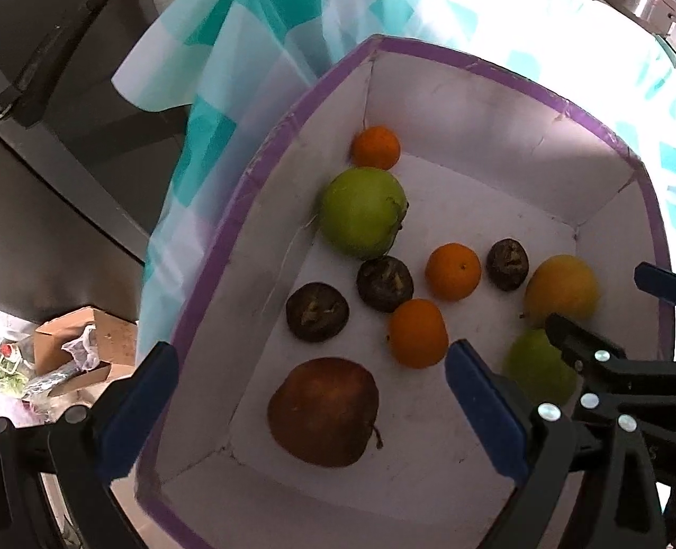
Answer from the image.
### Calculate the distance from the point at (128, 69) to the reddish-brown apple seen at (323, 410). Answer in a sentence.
Between the point at (128, 69) and the reddish-brown apple seen at (323, 410), the distance is 9.4 inches.

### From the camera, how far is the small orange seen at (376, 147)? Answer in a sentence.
From the viewpoint of this photo, the small orange seen at (376, 147) is 9.8 inches away.

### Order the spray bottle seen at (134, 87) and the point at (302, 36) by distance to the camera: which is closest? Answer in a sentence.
I can't answer that: there isn't a spray bottle in the photo.

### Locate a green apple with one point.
(361, 212)

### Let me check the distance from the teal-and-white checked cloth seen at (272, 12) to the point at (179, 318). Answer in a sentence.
The straight-line distance between the teal-and-white checked cloth seen at (272, 12) and the point at (179, 318) is 6.7 inches.

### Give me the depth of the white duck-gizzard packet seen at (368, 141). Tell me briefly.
I can't see the white duck-gizzard packet here.

